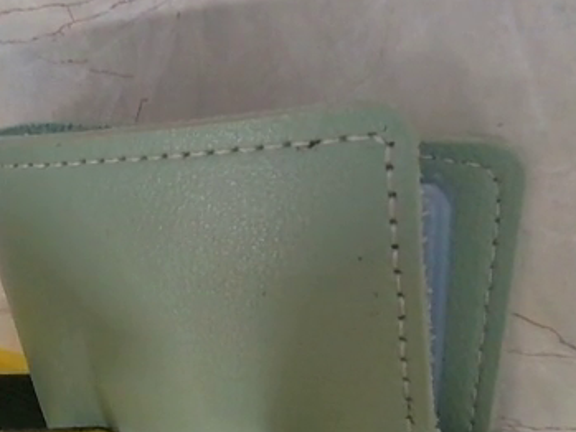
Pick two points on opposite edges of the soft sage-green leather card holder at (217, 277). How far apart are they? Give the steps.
Actual size: about 7.7 cm
Edges: (21, 335), (499, 350)
Size in the image = sqrt((499 - 21)^2 + (350 - 335)^2) = 478 px
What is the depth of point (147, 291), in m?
0.092
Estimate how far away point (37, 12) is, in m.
0.100
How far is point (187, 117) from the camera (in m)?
0.096
